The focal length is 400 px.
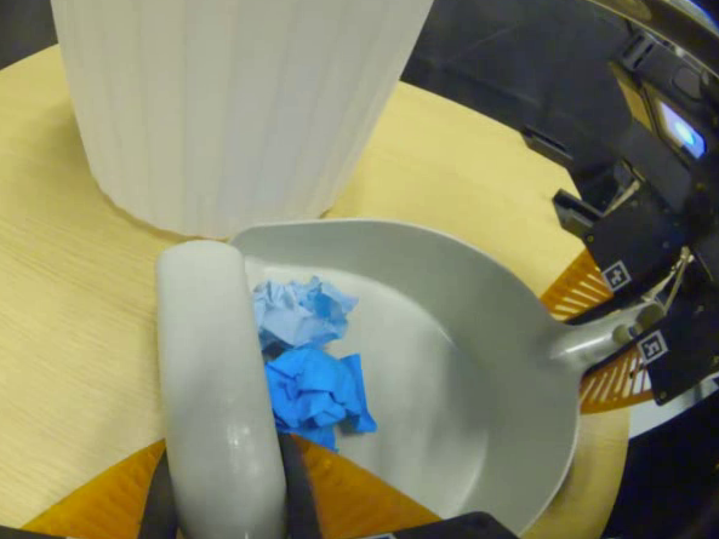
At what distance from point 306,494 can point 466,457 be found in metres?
0.15

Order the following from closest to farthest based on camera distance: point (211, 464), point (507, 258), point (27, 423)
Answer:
point (211, 464) → point (27, 423) → point (507, 258)

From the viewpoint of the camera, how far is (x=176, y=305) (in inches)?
4.91

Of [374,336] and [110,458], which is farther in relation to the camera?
[374,336]

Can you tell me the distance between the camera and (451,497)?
184 millimetres

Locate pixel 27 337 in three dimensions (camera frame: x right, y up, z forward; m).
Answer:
(-0.187, -0.048, 0.158)

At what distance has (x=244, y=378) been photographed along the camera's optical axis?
0.12 metres

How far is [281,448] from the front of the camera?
4.78 inches

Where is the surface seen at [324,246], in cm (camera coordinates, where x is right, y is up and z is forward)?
(-2.1, 1.5, 22.8)

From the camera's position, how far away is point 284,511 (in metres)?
0.10

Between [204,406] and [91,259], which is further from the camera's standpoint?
[91,259]

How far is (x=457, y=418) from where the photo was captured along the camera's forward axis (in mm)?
216

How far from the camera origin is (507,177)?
1.312 ft

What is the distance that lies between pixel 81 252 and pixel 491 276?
0.26 metres

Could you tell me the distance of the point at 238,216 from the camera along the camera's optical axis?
0.22 m

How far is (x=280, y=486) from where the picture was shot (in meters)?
0.10

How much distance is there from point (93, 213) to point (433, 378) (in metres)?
0.27

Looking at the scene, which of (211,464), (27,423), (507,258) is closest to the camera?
(211,464)

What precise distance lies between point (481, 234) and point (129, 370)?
0.951ft

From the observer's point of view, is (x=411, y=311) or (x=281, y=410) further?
(x=411, y=311)

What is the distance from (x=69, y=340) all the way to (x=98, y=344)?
0.02 metres

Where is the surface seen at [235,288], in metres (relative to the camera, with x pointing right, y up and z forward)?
(-0.046, -0.008, 0.138)

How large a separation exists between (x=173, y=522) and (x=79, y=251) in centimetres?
21.3
